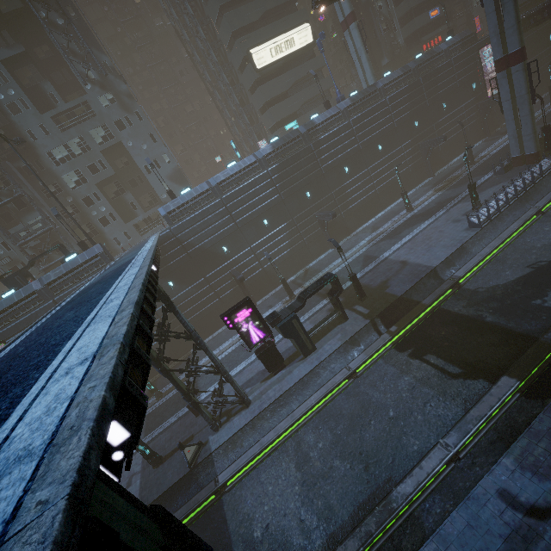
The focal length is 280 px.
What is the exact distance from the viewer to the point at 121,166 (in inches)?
1599

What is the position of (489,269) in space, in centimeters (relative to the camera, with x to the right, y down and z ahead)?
(1529, -40, 1969)

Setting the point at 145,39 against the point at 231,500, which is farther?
the point at 145,39

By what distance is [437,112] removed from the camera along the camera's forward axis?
37094mm

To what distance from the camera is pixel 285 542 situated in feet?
39.8

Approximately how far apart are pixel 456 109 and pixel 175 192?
1612 inches

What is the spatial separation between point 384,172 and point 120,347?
38.9 metres

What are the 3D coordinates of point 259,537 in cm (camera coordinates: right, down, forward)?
(-74, 1217, 1279)

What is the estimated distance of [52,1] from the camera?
103 feet

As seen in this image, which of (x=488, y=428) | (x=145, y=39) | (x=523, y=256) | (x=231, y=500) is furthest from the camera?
(x=145, y=39)

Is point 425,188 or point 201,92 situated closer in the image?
point 425,188

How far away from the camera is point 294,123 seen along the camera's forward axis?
41562 millimetres

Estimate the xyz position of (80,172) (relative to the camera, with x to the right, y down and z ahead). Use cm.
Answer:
(-2508, -1323, 3544)

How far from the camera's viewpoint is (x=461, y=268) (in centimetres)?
2016

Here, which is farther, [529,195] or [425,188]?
[425,188]

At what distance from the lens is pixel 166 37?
57.2 metres

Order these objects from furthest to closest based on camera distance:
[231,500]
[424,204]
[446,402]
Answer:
[424,204]
[231,500]
[446,402]

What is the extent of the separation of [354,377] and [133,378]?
15511 mm

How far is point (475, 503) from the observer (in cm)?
941

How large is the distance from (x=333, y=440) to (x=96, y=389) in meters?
15.9

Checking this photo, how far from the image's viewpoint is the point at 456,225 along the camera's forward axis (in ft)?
80.5

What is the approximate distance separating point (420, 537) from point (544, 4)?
176 feet

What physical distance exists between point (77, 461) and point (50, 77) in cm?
5223
